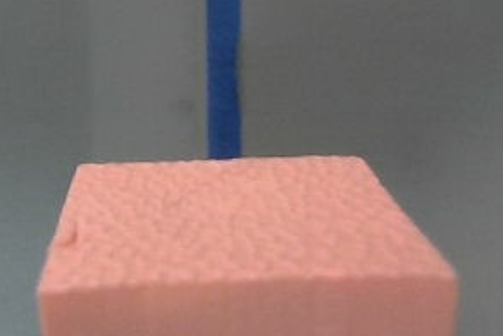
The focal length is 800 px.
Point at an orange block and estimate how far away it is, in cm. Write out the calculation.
Location: (250, 314)
Endpoints: (40, 313), (455, 313)
Apparent size = 455 − 40 = 415 px
True size ≈ 5.8 cm
Distance from the camera = focal length × true size / apparent size = 800 × 5.8 / 415 = 11.2 cm
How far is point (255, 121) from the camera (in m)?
0.24
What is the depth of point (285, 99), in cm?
23.4
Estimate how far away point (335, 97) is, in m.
0.23
